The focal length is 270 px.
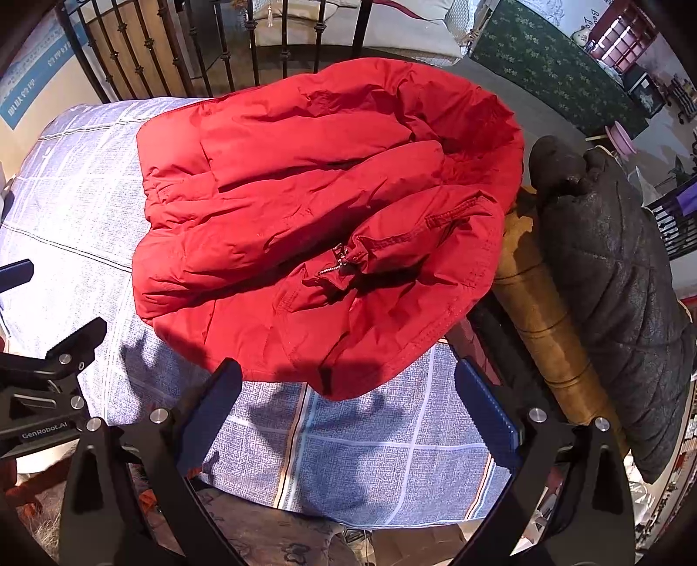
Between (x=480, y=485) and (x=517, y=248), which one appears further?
(x=480, y=485)

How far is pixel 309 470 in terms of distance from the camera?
0.339 metres

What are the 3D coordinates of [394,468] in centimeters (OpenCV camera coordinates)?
(7.8, 30.6, 36.0)

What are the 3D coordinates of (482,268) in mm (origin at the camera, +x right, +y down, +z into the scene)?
(116, -13, 210)

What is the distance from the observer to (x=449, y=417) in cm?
40.1

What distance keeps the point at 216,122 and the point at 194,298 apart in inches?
11.82

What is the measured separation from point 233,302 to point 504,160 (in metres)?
0.447

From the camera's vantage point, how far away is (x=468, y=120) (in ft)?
1.267

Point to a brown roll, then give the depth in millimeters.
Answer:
(544, 317), 257 millimeters

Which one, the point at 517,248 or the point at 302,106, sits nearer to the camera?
the point at 517,248

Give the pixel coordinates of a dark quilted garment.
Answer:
[618,278]

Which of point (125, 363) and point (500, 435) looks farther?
point (125, 363)

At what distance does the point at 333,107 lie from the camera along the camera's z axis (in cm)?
39.9

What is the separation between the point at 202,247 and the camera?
286 mm

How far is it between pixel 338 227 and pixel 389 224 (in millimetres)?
78

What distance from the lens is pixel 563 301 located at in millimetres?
235

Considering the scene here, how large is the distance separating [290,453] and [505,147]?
573 mm

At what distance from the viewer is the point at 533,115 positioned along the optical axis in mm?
1176

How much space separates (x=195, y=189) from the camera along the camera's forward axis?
0.359 metres
